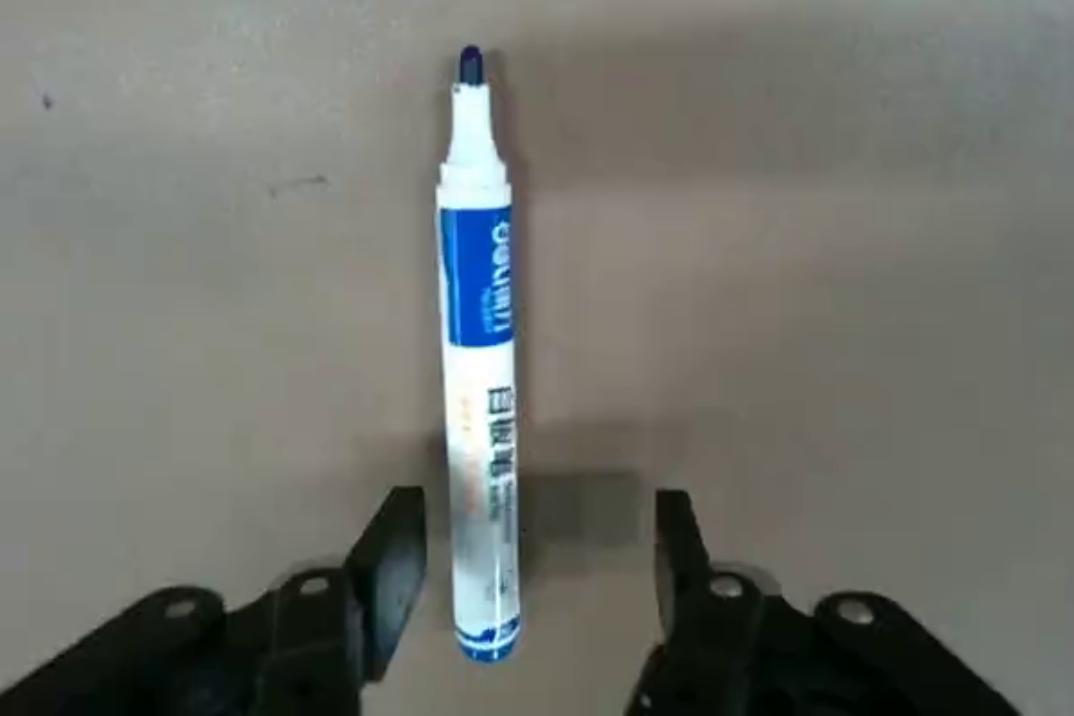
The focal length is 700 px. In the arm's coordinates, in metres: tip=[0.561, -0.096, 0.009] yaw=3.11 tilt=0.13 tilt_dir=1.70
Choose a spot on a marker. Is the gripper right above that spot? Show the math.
Marker: pixel (477, 375)
Going straight down, the gripper lands at: (543, 498)
Offset right in the image ≈ -0.012 m
Offset up in the image ≈ 0.038 m
Image right, in the arm's axes = (cos(yaw), sin(yaw)) = (cos(3.11), sin(3.11)) = (-1.000, 0.032)
Image up, in the arm's axes = (-sin(yaw), cos(yaw)) = (-0.032, -1.000)
Move = offset right · image right + offset up · image up = -0.012 · (-1.000, 0.032) + 0.038 · (-0.032, -1.000) = (0.011, -0.038) m
New position = tip + move = (0.561, -0.096) + (0.011, -0.038) = (0.572, -0.134) m
Length of the move = √(0.011² + (-0.038)²) = 0.040 m
Lined up (within 0.02 m)? 0.040 ≥ 0.02, so no
